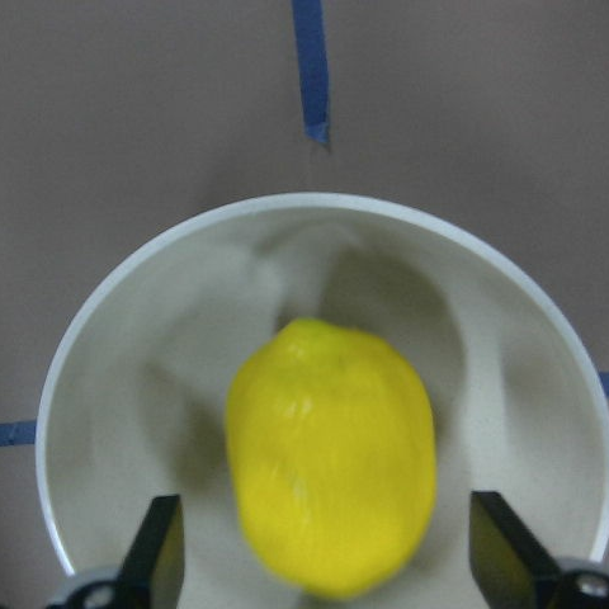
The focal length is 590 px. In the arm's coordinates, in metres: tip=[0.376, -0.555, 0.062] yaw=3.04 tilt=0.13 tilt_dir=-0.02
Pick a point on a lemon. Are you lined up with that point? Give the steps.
Lemon: pixel (331, 457)
Spot straight below the gripper: (325, 504)
Error right in the picture ≈ 0.002 m
Error up in the picture ≈ 0.013 m
Picture right, in the arm's axes = (cos(yaw), sin(yaw)) = (cos(3.04), sin(3.04)) = (-0.995, 0.101)
Picture up, in the arm's axes = (-sin(yaw), cos(yaw)) = (-0.101, -0.995)
Move = error right * picture right + error up * picture up = 0.002 * (-0.995, 0.101) + 0.013 * (-0.101, -0.995) = (-0.003, -0.013) m
New position = tip + move = (0.376, -0.555) + (-0.003, -0.013) = (0.373, -0.568) m
Length of the move = sqrt((-0.003)^2 + (-0.013)^2) = 0.013 m
Lined up (within 0.02 m)? 0.013 < 0.02, so yes
